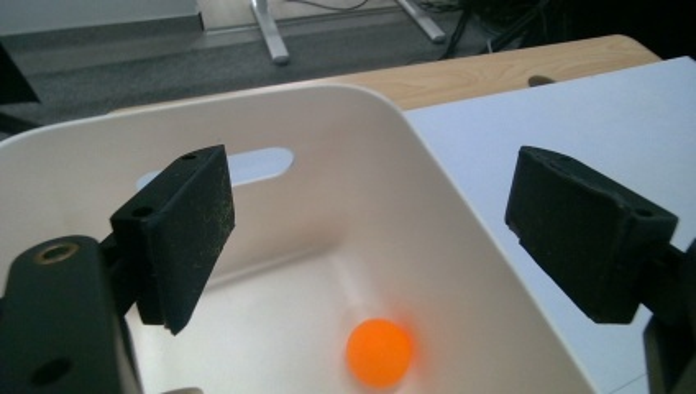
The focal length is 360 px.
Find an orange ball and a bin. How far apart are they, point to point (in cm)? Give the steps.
Orange ball: at (378, 352), depth ≈ 22.9 cm
Bin: at (458, 271), depth ≈ 15.8 cm
Offset in the image plane ≈ 7.3 cm
Depth offset = 22.9 − 15.8 = 7.1 cm
Total distance = √(offset in the image plane² + depth offset²) = √(7.3² + 7.1²) = 10.2 cm
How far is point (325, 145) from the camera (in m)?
0.207
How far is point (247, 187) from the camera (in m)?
0.212
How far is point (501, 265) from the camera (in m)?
0.131
